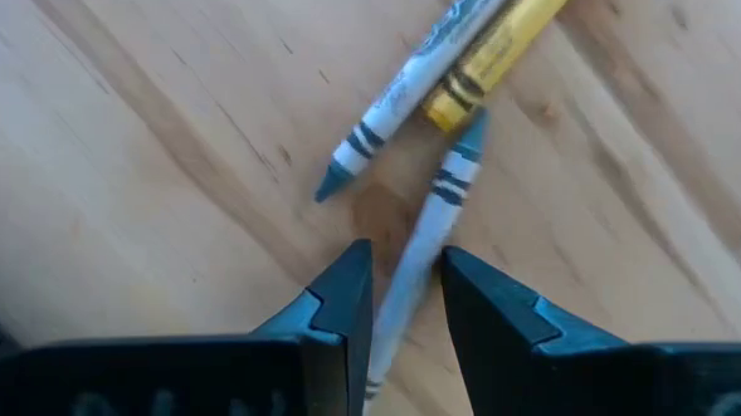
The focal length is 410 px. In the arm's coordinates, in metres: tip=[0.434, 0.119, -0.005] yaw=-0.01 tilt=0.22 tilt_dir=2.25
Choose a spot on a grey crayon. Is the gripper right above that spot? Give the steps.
Grey crayon: pixel (440, 202)
Spot straight below the gripper: (418, 260)
Gap right in the image: about 0.006 m
Gap up in the image: about 0.017 m
Image right, in the arm's axes = (cos(yaw), sin(yaw)) = (cos(-0.01), sin(-0.01)) = (1.000, -0.010)
Image up, in the arm's axes = (-sin(yaw), cos(yaw)) = (0.010, 1.000)
Move = gap right * image right + gap up * image up = 0.006 * (1.000, -0.010) + 0.017 * (0.010, 1.000) = (0.006, 0.017) m
Target = tip + move = (0.434, 0.119) + (0.006, 0.017) = (0.440, 0.136) m
Length of the move = sqrt(0.006^2 + 0.017^2) = 0.018 m
Lined up (within 0.02 m)? 0.018 < 0.02, so yes
